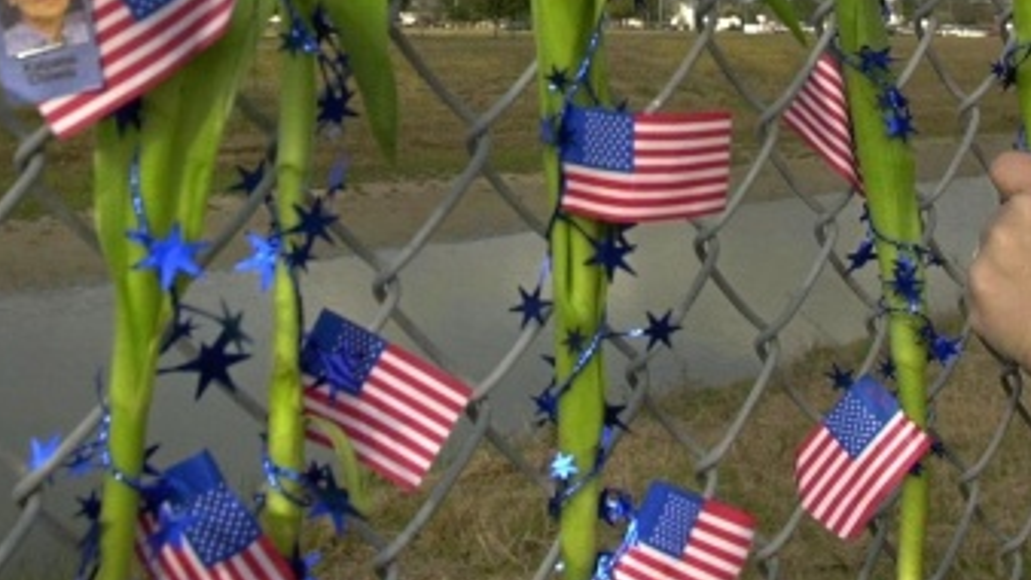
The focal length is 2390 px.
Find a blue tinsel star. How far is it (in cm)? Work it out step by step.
Pixel: (211, 367)
Opposite edges: (163, 373), (248, 355)
Span in pixels = √((248 - 163)² + (373 - 355)²) = 87 px
True span ≈ 3.0 cm
Distance from the camera = focal length × true span / span in pixels = 2390 × 3.0 / 87 = 82.4 cm
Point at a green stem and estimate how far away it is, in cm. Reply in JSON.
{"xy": [559, 50], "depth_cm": 92.5}
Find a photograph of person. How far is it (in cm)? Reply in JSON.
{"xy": [38, 10], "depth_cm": 75.6}
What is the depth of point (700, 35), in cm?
110.7
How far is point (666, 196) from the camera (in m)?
0.926
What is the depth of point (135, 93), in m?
0.765
